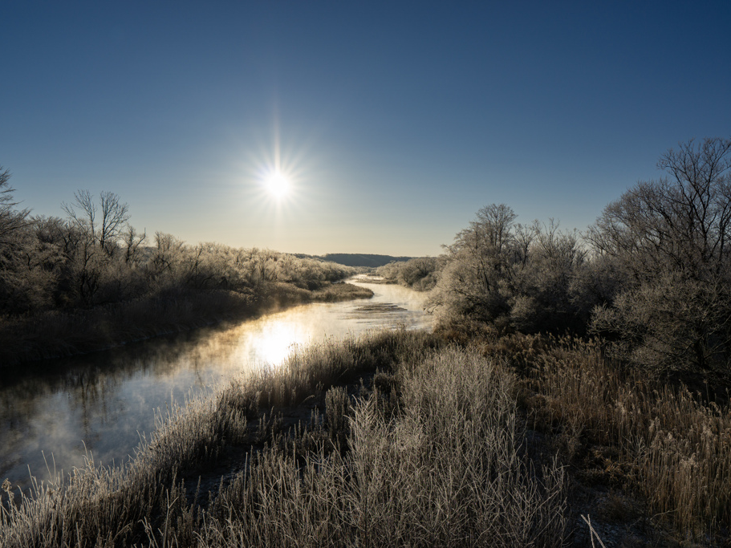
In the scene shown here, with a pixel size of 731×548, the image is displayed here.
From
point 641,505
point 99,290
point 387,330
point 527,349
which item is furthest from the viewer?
point 99,290

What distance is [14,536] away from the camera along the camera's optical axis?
3391 millimetres

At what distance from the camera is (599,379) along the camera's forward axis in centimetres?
734

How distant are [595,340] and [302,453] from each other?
9074 mm

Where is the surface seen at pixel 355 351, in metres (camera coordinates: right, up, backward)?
(-0.30, -2.47, -11.95)

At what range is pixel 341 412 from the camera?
6993 millimetres

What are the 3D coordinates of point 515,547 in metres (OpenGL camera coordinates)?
(1.04, -1.89, -2.58)

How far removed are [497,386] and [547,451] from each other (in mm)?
2175

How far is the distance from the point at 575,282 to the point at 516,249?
9933mm

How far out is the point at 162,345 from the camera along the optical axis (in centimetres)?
1690

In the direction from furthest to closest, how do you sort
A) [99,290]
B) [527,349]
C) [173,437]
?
[99,290] > [527,349] > [173,437]

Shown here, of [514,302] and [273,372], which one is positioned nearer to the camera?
[273,372]

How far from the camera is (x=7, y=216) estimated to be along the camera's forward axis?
13.9 metres

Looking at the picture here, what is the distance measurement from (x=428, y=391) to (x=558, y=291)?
10.9m

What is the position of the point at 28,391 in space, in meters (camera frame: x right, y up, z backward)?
(-9.09, -3.19, -10.45)

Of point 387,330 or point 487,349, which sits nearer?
point 487,349

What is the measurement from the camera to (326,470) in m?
3.21

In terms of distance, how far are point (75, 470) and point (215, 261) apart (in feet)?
110

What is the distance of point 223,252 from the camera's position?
177 ft

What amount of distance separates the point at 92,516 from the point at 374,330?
12176 millimetres

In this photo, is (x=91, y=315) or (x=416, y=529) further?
(x=91, y=315)

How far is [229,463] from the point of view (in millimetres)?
5643

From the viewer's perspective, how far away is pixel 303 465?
5.15 meters
